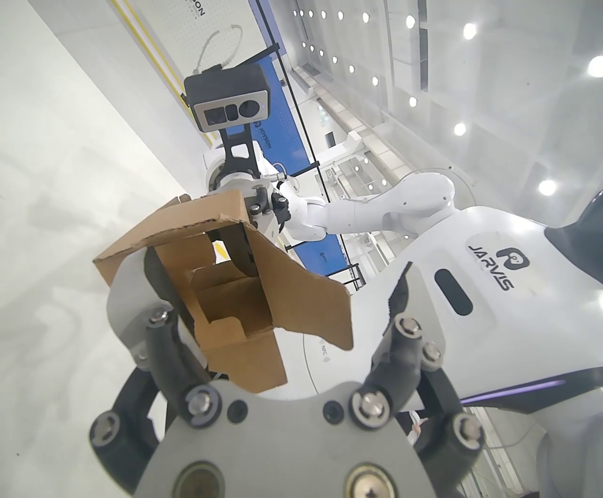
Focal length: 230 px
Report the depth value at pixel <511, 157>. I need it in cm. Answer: Its depth is about 309.1 centimeters.
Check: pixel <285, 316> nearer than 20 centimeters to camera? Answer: yep
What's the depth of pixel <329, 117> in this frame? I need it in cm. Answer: Roughly 562.3 centimeters.
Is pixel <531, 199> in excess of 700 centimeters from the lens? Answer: nope
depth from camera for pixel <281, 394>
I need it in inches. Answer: 16.3 inches from the camera.
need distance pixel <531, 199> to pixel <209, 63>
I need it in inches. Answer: It's about 183.9 inches.
